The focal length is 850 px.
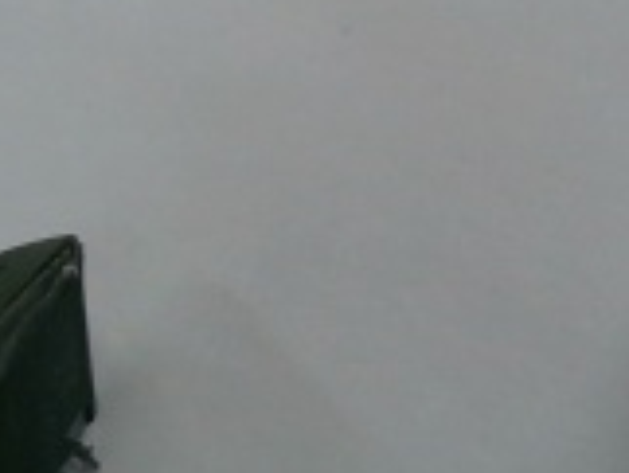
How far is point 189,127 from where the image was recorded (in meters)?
0.123

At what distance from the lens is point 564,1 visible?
133 millimetres

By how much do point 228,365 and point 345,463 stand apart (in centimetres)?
1.9

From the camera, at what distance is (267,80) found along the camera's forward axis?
126 mm

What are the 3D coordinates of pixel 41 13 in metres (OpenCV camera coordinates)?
(-0.043, -0.035, 0.134)

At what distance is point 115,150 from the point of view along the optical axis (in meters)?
0.122

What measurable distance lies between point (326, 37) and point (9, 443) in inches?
3.15

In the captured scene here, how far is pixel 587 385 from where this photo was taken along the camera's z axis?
10.3 cm

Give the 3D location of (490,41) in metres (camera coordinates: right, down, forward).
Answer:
(0.027, -0.030, 0.129)

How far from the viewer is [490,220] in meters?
0.114

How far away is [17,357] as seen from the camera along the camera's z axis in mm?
74

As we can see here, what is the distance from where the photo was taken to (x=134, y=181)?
119 mm

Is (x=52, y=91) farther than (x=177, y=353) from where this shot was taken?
Yes

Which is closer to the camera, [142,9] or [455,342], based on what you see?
[455,342]

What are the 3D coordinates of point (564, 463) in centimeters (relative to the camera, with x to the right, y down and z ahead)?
(3.0, 2.7, 9.9)

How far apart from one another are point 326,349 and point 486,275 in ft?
0.076

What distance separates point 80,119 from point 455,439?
0.069m

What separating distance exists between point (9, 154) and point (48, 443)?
0.179 feet

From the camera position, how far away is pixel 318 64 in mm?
128

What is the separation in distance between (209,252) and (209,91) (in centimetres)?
2.6

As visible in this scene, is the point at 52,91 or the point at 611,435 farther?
the point at 52,91
